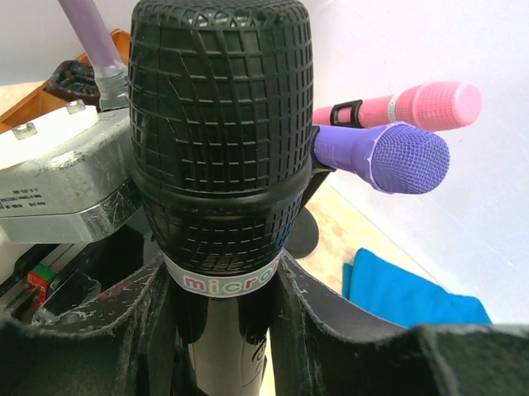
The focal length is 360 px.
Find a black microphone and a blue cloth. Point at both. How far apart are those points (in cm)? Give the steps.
Black microphone: at (220, 54), depth ≈ 6.4 cm
Blue cloth: at (393, 293), depth ≈ 47.9 cm
Gap across the image ≈ 26.4 cm
Depth gap = 47.9 - 6.4 = 41.5 cm
Total distance = √(gap across the image² + depth gap²) = √(26.4² + 41.5²) = 49.2 cm
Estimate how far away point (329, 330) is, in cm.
6.4
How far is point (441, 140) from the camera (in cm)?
22.7
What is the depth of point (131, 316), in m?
0.07
